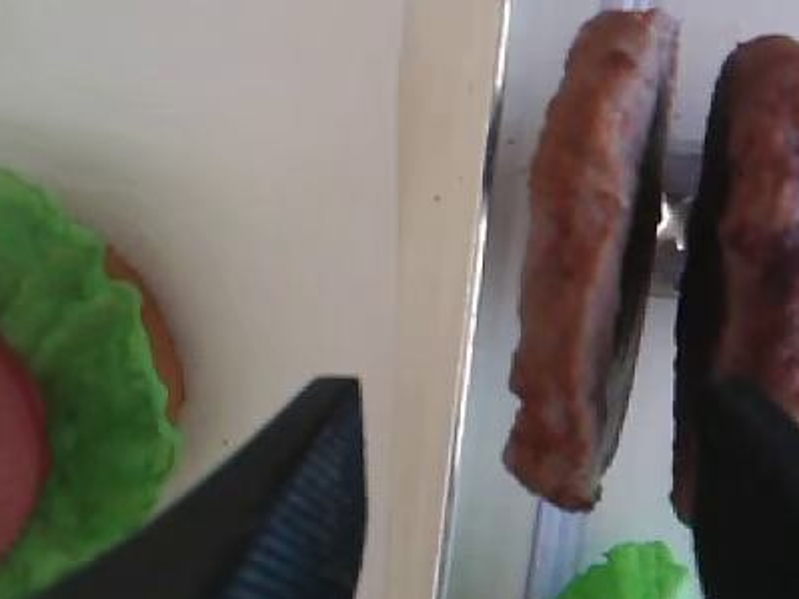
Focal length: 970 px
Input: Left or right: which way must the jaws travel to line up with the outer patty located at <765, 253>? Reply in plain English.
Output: That's right.
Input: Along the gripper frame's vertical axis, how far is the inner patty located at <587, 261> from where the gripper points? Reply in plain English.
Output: Shift 1.3 cm up to line up.
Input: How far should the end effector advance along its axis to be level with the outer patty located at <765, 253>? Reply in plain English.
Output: Looks like 2.2 cm.
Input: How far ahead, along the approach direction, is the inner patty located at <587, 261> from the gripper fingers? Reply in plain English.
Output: It's 2.8 cm.
